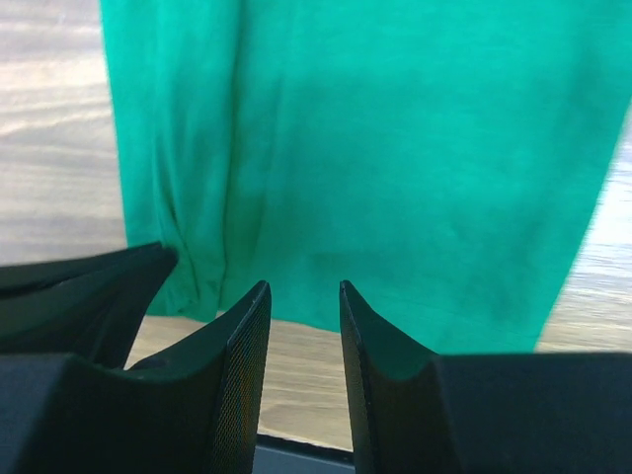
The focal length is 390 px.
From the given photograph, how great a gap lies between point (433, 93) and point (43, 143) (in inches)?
7.82

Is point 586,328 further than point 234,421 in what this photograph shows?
Yes

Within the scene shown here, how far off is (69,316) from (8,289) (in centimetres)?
2.0

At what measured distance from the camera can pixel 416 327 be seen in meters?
0.186

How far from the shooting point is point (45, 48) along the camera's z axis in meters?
0.184

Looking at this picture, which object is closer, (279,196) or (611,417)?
(611,417)

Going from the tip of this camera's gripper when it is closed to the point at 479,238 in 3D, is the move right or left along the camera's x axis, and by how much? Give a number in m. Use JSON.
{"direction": "right", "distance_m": 0.074}

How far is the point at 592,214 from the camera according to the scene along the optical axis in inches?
5.97

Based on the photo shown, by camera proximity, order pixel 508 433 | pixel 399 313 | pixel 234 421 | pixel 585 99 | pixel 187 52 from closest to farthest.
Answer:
pixel 508 433
pixel 234 421
pixel 585 99
pixel 187 52
pixel 399 313

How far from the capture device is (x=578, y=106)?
13.9cm

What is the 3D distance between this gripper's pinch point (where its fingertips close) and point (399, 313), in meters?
0.059

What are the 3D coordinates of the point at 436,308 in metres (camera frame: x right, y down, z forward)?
(0.055, 0.032, 0.180)

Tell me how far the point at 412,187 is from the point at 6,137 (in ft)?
0.712

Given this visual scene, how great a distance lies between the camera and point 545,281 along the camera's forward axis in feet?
0.538

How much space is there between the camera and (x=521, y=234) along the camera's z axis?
0.522ft

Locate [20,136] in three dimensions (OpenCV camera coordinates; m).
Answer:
(-0.161, -0.055, 0.206)

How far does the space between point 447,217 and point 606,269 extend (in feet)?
0.223

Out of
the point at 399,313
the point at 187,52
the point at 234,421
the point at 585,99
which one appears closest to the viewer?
the point at 234,421

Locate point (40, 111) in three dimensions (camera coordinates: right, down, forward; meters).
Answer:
(-0.143, -0.066, 0.197)

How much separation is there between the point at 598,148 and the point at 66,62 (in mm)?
234

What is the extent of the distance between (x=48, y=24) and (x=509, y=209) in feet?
0.733

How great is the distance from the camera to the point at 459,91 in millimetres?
147

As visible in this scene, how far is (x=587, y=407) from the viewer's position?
1.21 inches

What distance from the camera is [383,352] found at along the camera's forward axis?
0.081 meters

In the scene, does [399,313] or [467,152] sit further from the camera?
[399,313]

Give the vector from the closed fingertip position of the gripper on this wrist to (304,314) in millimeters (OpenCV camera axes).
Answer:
(-1, 19, 50)

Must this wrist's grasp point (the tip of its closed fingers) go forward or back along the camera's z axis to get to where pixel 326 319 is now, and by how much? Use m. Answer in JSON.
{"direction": "forward", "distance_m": 0.049}
